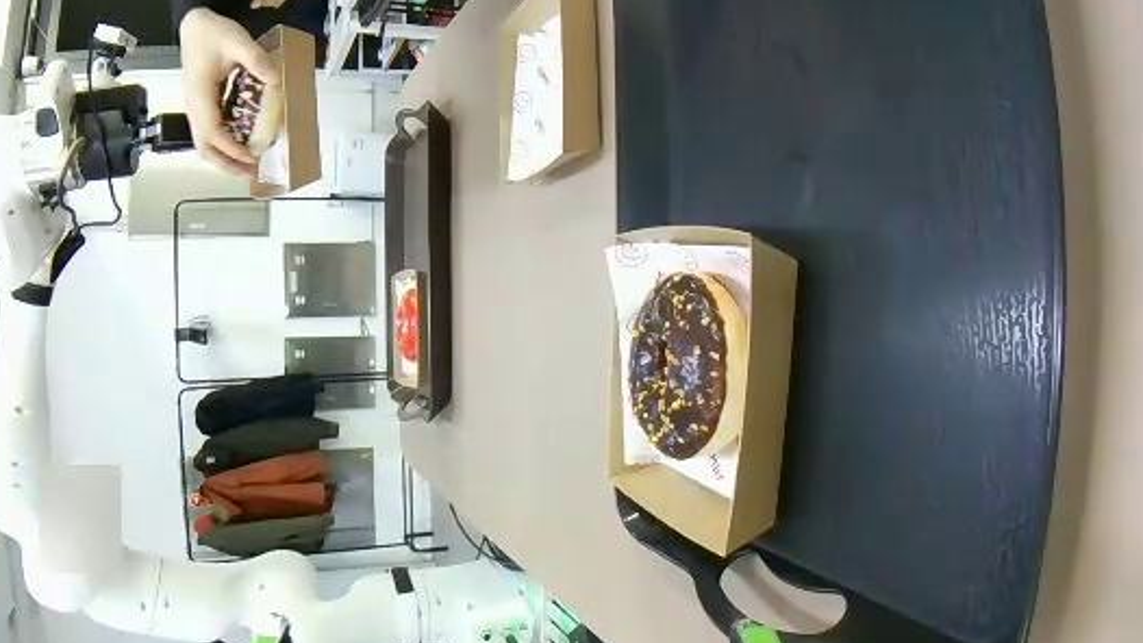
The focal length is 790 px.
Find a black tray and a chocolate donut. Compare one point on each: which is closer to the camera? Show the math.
Black tray: pixel (833, 64), depth ≈ 29.3 cm
Chocolate donut: pixel (689, 350), depth ≈ 36.9 cm
Comparison: 29.3 < 36.9
Closer to the camera: black tray
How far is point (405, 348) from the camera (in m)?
1.00
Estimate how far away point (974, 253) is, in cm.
23.8
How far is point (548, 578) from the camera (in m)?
0.66
